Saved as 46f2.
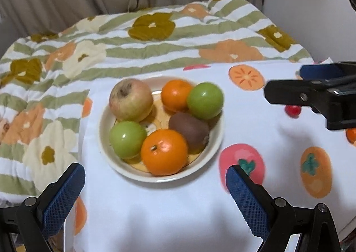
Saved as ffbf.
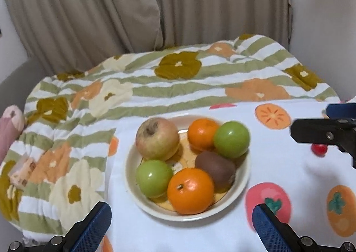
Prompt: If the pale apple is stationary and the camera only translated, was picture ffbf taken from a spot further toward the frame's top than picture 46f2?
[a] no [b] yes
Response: [b] yes

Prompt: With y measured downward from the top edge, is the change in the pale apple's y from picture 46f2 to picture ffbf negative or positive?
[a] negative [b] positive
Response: [b] positive

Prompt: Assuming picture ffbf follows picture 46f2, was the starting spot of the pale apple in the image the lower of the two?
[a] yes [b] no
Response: [b] no

